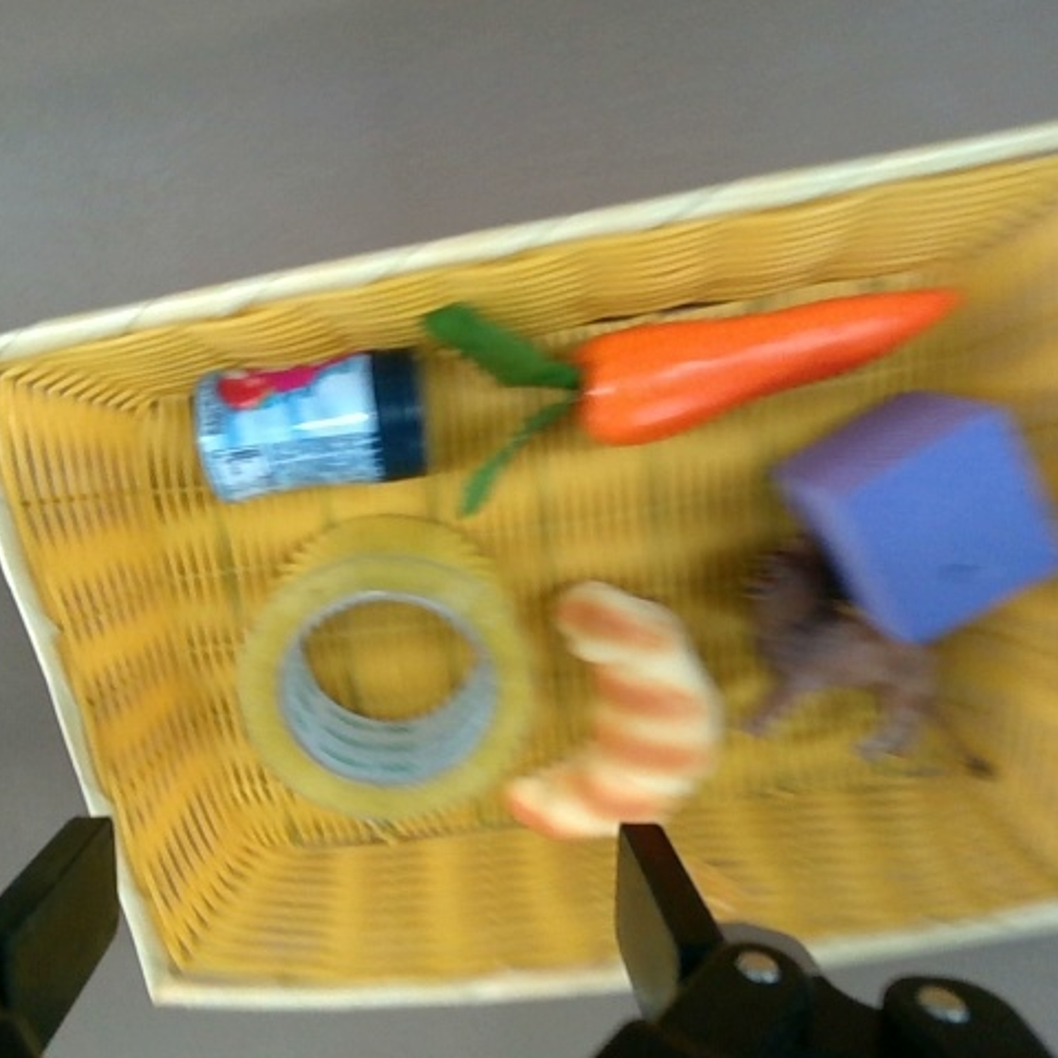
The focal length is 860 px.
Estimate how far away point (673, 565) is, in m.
0.354
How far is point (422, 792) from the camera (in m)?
0.336
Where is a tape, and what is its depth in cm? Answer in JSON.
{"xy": [369, 770], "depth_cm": 34.1}
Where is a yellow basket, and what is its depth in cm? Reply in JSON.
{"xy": [265, 898], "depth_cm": 38.8}
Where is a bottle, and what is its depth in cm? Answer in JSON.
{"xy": [340, 419], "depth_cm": 28.9}
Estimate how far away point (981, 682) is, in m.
0.346
